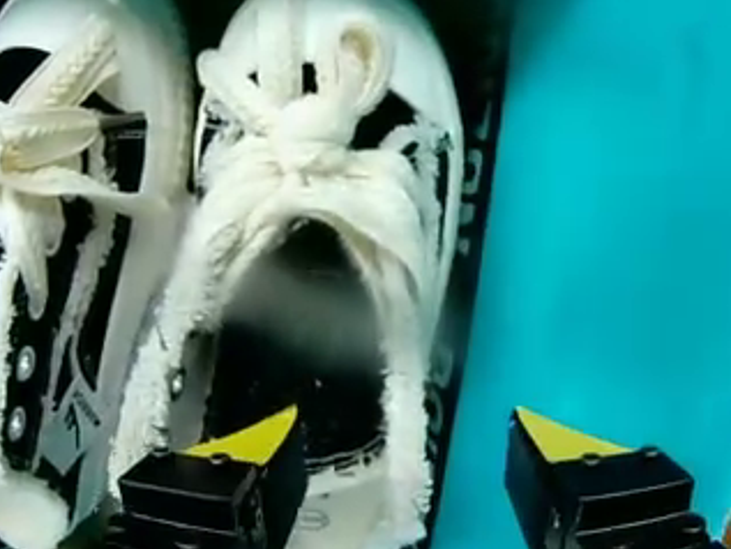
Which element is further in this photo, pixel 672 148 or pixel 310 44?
pixel 310 44

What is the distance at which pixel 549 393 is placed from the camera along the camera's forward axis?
5.28 inches

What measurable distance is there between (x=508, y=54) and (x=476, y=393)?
13.0 cm

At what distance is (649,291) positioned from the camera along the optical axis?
0.099m

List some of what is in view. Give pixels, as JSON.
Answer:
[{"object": "shoe", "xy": [317, 227]}]

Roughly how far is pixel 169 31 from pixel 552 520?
0.603 feet

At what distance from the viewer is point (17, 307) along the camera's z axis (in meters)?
0.112

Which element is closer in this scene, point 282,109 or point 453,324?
point 282,109

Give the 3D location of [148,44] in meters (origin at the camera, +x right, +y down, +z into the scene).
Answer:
(-0.074, -0.074, 0.138)

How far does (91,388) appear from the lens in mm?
149

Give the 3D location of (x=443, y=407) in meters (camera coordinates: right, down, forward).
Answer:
(0.031, 0.055, 0.194)

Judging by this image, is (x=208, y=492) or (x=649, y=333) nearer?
(x=208, y=492)

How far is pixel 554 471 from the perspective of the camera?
0.077 metres

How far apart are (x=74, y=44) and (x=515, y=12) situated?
0.515 ft

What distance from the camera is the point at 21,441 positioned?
0.113 m

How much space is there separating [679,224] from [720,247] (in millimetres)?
13

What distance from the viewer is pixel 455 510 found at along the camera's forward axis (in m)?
0.185

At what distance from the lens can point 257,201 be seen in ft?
0.404
